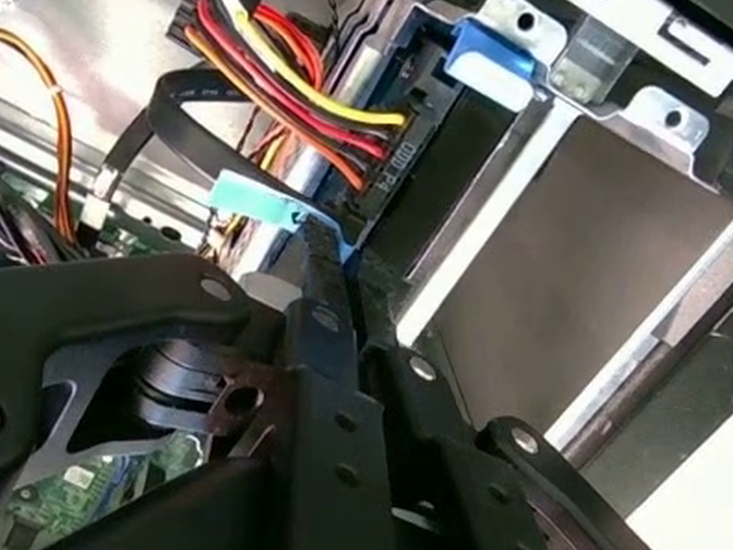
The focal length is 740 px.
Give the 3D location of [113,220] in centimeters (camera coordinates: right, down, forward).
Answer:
(-10.7, -2.3, 30.1)

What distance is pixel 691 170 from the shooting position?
158 millimetres

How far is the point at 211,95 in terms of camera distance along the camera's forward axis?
19.2cm

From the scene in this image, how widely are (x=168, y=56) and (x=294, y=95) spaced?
0.16 metres

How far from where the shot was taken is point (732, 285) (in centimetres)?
15.5

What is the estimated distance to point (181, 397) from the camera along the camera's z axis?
0.359 feet

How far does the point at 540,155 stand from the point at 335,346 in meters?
0.07

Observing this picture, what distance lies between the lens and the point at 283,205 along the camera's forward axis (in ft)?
0.52

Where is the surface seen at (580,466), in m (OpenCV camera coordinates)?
(0.048, 0.043, 0.168)

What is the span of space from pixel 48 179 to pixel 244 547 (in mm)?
259

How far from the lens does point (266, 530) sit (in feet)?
0.25

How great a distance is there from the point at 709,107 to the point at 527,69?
3.5cm

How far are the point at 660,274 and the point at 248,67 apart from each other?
11.6cm

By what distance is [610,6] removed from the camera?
5.25 inches

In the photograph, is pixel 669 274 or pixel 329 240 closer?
pixel 329 240

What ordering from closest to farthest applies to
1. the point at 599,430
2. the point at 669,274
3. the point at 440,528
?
the point at 440,528, the point at 599,430, the point at 669,274

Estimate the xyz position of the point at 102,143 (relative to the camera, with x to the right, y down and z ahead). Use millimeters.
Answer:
(-110, -55, 300)

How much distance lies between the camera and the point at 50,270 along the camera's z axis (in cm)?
9.5

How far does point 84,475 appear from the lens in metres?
0.35

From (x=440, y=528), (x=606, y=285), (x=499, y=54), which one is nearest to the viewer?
(x=440, y=528)

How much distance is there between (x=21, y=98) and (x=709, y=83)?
25.0 centimetres

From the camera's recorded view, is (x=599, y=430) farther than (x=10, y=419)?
Yes

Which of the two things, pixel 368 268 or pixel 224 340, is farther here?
pixel 368 268
